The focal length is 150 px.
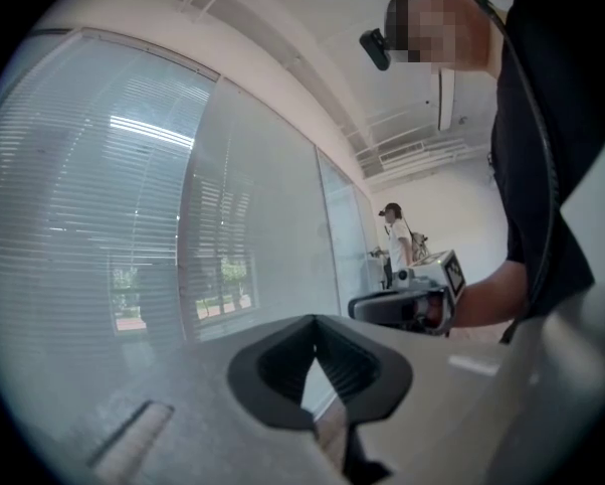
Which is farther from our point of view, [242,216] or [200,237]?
[242,216]

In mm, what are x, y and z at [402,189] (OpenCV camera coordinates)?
(2063, -1091, 2700)

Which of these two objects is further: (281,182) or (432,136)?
(432,136)

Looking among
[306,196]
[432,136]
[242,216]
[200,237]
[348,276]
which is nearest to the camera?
[200,237]

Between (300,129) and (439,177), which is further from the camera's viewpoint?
(439,177)

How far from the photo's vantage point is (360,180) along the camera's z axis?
2.547 m

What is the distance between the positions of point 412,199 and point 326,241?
102.22 inches

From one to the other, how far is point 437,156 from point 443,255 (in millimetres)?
3329

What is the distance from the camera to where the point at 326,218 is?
1243 mm

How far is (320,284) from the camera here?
3.322 feet

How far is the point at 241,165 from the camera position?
679 millimetres

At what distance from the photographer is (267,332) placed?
0.074 metres

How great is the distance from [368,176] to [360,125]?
1051 millimetres

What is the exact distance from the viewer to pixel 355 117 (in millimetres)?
1964

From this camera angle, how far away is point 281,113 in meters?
1.007

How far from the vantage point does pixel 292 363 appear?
2.91 inches

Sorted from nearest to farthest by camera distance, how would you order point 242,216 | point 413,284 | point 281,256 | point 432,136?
point 413,284
point 242,216
point 281,256
point 432,136

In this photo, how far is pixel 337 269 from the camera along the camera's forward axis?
123.9 centimetres

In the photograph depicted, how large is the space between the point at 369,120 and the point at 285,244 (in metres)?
2.639

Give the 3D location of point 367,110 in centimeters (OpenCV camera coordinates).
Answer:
(100.4, -207.4, 180.4)

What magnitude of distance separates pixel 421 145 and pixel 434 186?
85.1 centimetres

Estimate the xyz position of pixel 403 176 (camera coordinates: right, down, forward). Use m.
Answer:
(2.067, -1.351, 2.618)

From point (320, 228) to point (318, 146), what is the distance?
923mm
